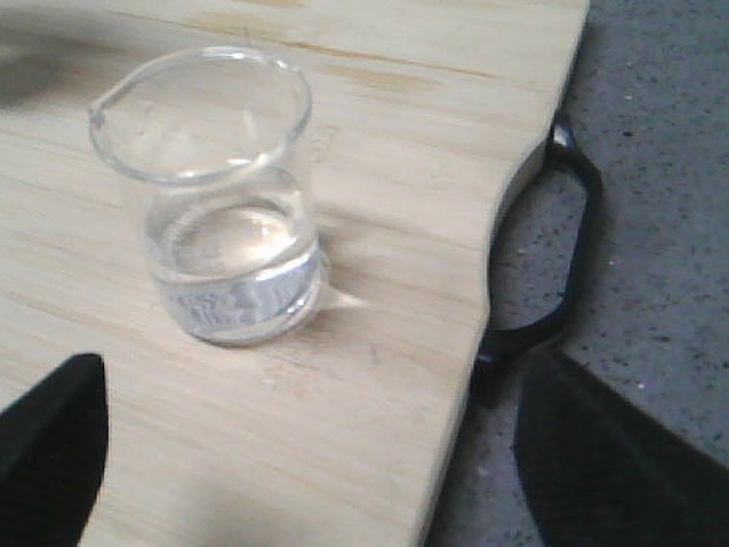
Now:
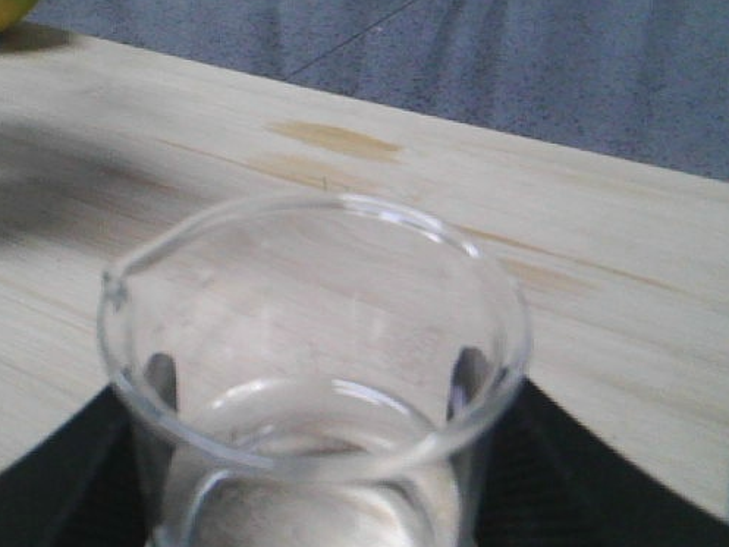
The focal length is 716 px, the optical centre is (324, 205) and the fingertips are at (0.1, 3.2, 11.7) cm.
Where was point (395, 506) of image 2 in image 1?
[280, 221]
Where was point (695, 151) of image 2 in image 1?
out of view
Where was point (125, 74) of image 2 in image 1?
out of view
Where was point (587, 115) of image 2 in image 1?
out of view
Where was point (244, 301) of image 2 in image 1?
[174, 119]
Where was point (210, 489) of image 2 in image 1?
[177, 234]
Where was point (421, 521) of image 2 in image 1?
[292, 223]
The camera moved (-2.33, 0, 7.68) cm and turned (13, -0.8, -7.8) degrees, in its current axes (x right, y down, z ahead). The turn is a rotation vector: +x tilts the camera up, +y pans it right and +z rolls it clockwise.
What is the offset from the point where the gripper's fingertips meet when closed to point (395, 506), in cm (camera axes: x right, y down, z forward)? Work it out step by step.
In image 1: (280, 221)
Lens distortion: small
With the camera's turn undone = (280, 221) rotated by (-13, 0.8, 7.8) degrees = (276, 381)
Parallax in y = 381 - 506 = -125 px
Pixels from centre = 381 - 205 = 176 px
Depth = (focal length * move down - pixels from centre * move ahead) / parallax = (716 * 0 - 176 * 7.68) / (-125) = (0 - 1351.68) / (-125) = -1351.68 / (-125) = 10.8 cm
Right of the camera = (x - centre x) * depth / focal length = (395 - 324) * 10.8 / 716 = 1.1 cm
Down from the camera = (y - centre y) * depth / focal length = (506 - 205) * 10.8 / 716 = 4.5 cm
Offset = (right, down, depth) - fingertips = (1.1, 4.5, 10.8) - (0.1, 3.2, 11.7) = (1.0, 1.3, -0.9) cm
Between the fingers? yes
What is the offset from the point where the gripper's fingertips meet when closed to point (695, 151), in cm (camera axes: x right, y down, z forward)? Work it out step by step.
In image 1: out of view, so can't triangulate
Depth by eye ≈ 29.8 cm
Right of the camera = (x - centre x) * depth / focal length = (695 - 324) * 29.8 / 716 = 15.4 cm
Down from the camera = (y - centre y) * depth / focal length = (151 - 205) * 29.8 / 716 = -2.2 cm
Offset = (right, down, depth) - fingertips = (15.4, -2.2, 29.8) - (0.1, 3.2, 11.7) = (15.3, -5.4, 18.1) cm
Between the fingers? no
